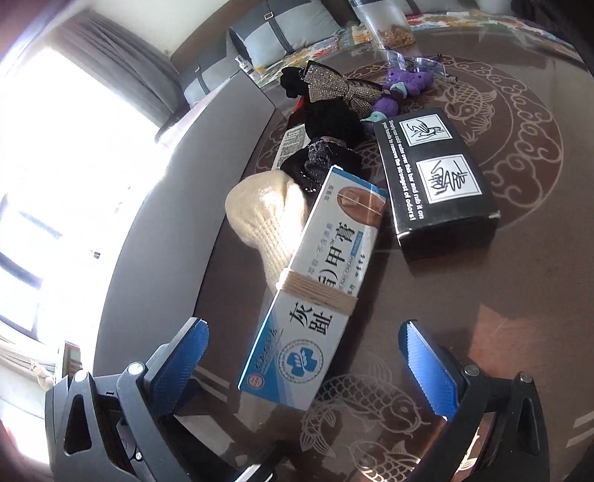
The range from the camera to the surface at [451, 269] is 4.3 in.
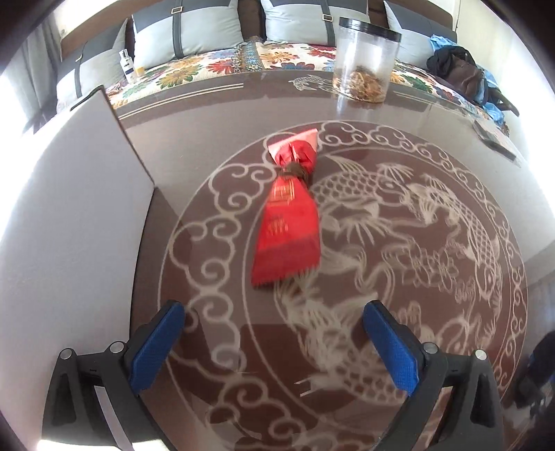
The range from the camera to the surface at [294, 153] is 5.4 in.
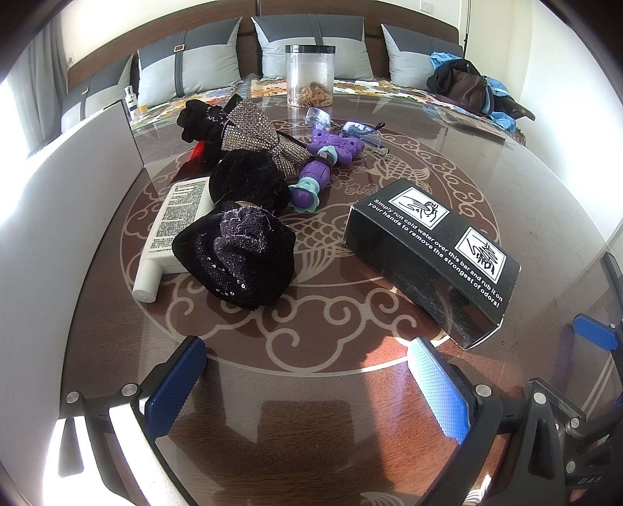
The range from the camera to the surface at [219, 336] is 4.6 in.
